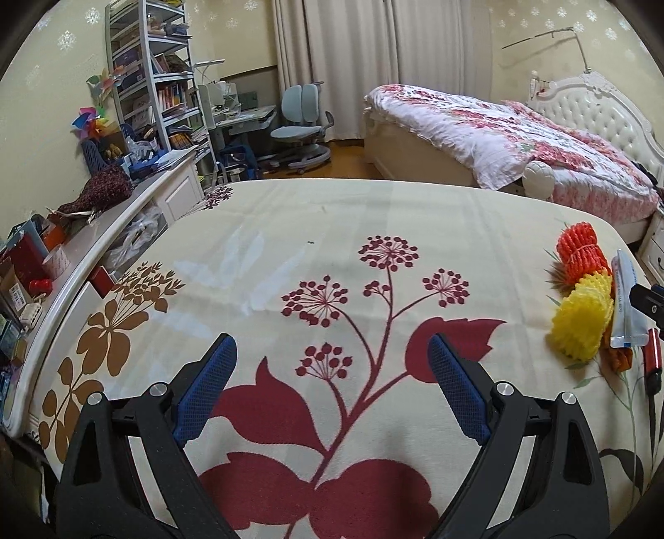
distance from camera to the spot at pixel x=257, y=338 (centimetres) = 17.7
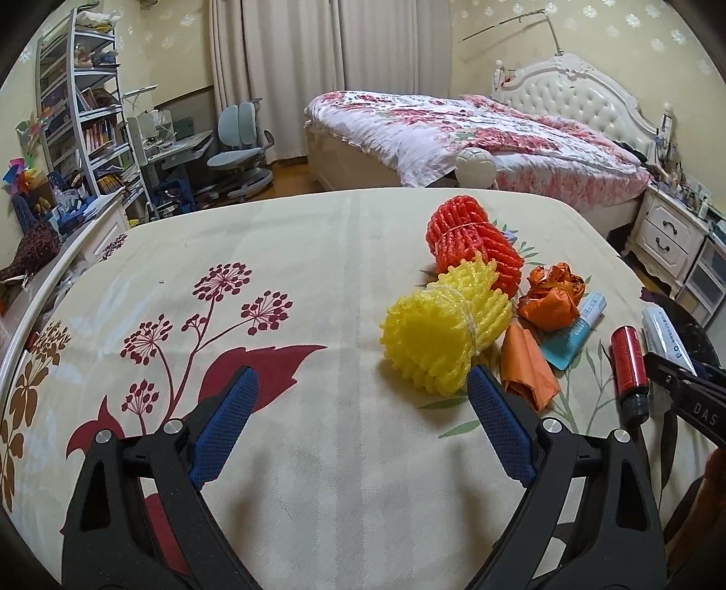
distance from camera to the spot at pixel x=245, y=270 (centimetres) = 23.1
